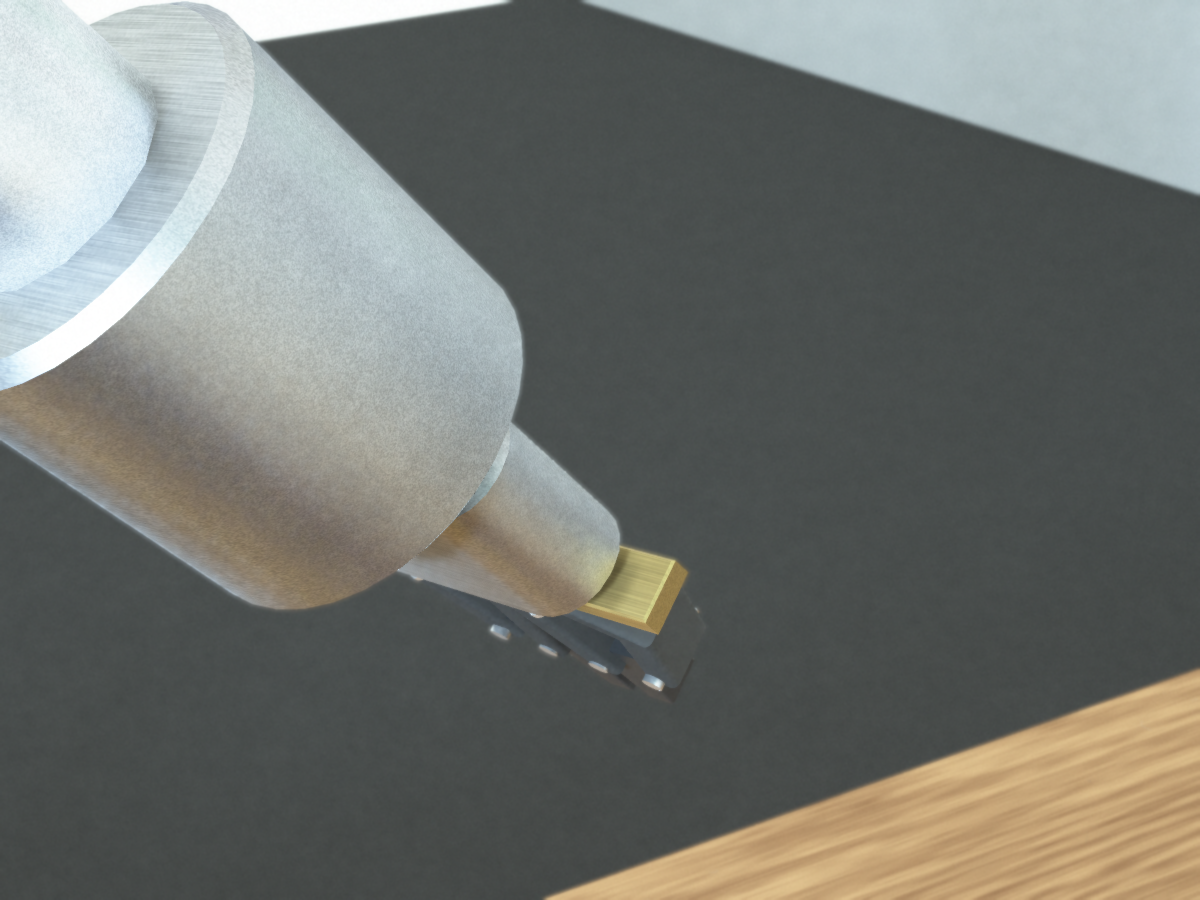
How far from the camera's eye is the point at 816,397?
2.903 m

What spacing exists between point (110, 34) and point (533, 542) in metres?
0.112

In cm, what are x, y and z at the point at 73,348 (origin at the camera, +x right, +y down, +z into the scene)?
(-7.4, -1.4, 25.9)

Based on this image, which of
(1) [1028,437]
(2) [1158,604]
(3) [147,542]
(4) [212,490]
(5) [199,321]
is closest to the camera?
(5) [199,321]

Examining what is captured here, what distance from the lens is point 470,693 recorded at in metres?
2.264

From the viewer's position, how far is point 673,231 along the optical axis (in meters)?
3.484

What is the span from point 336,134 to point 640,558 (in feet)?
0.338

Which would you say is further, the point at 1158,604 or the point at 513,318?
the point at 1158,604

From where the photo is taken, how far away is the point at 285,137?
0.895 feet

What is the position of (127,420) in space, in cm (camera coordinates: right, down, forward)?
(-7.0, -0.4, 27.1)

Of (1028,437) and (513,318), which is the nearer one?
(513,318)

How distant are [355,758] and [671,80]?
2.450 metres

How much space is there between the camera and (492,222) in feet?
11.618

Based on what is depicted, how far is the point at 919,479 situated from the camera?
268.0 centimetres

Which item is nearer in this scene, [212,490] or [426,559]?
[212,490]

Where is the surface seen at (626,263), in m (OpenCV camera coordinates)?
(0.048, -0.341, 3.362)

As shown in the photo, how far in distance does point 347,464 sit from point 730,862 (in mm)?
634

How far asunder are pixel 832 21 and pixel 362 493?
13.207ft

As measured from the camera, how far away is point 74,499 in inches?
105.66

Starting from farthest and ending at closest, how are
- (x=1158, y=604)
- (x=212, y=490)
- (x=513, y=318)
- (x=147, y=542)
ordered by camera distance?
(x=147, y=542) → (x=1158, y=604) → (x=513, y=318) → (x=212, y=490)

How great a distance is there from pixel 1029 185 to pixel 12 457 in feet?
6.599

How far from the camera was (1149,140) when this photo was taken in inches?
142.90

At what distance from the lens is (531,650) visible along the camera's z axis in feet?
7.672
